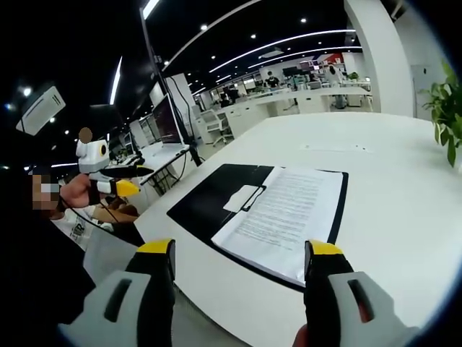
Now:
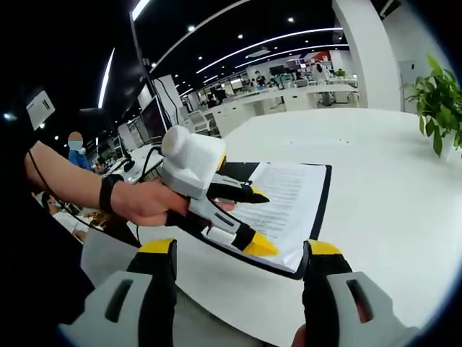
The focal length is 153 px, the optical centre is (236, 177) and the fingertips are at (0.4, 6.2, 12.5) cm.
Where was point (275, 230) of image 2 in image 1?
[289, 241]
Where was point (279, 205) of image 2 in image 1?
[294, 214]
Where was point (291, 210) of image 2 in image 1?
[307, 219]
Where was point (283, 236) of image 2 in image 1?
[298, 249]
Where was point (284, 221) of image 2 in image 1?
[299, 232]
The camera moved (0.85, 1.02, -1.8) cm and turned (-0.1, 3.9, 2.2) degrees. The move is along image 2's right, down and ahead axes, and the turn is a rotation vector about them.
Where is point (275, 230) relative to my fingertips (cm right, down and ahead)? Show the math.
Match in image 1: (289, 241)
Lens distortion: too large to triangulate
Depth ≈ 26.6 cm
Right of the camera ≈ 7.1 cm
Down from the camera ≈ 9.8 cm
Offset = (right, down, depth) − fingertips = (7.1, 9.8, 26.6) − (0.4, 6.2, 12.5) = (6.7, 3.6, 14.1) cm
Is that point where the fingertips would close? no
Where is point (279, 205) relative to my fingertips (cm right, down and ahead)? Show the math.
Match in image 1: (294, 214)
Lens distortion: small
Corrected for the turn = (294, 214) rotated by (0.1, -3.9, -2.2) degrees = (284, 211)
Disparity in y = 211 − 205 = 6 px, too small to triangulate
Depth ≈ 31.7 cm
Right of the camera ≈ 9.1 cm
Down from the camera ≈ 6.1 cm
Offset = (right, down, depth) − fingertips = (9.1, 6.1, 31.7) − (0.4, 6.2, 12.5) = (8.7, -0.1, 19.2) cm
Is that point where the fingertips would close? no
